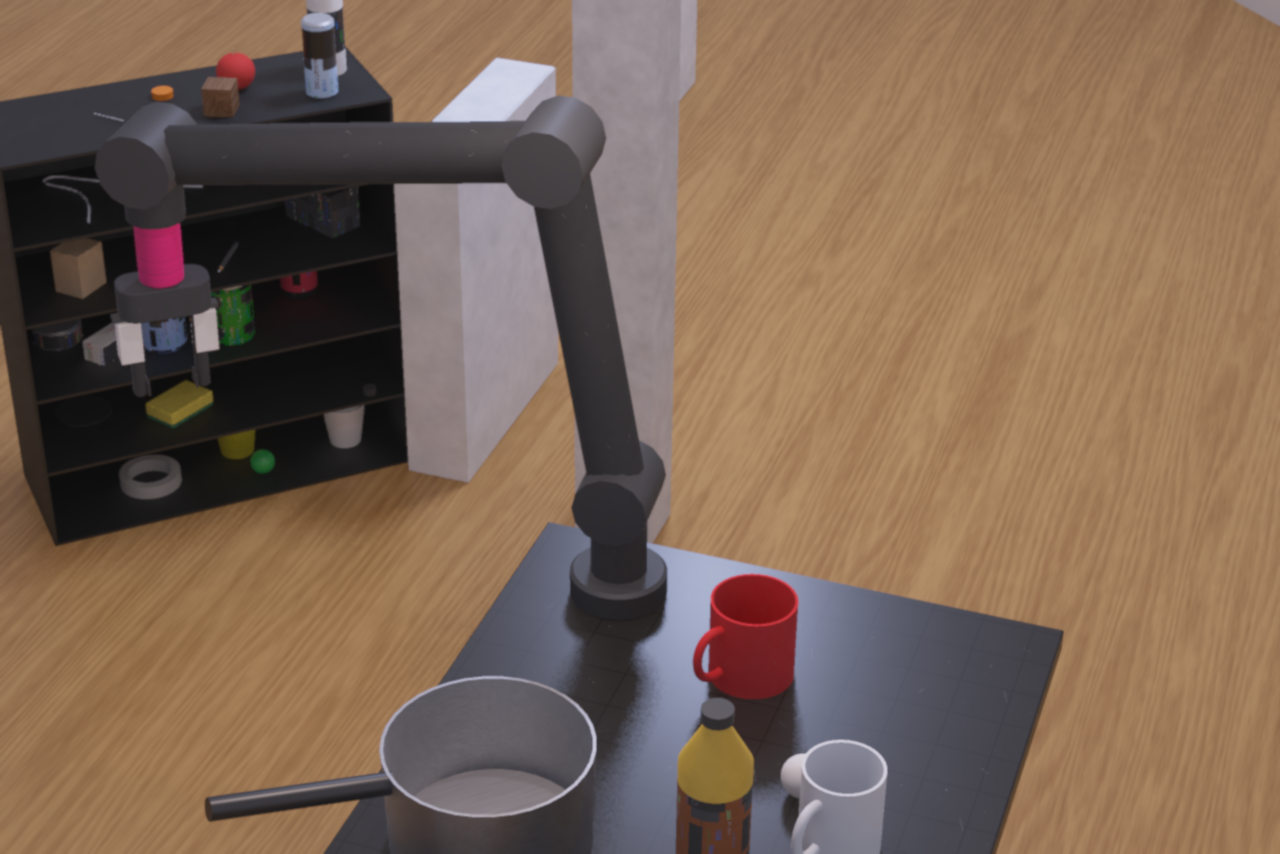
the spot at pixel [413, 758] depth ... 2.2 m.
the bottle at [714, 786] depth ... 2.1 m.
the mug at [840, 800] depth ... 2.1 m.
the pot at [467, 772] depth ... 2.3 m.
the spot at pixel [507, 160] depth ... 2.2 m.
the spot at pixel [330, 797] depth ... 2.1 m.
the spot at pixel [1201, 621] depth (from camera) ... 3.9 m.
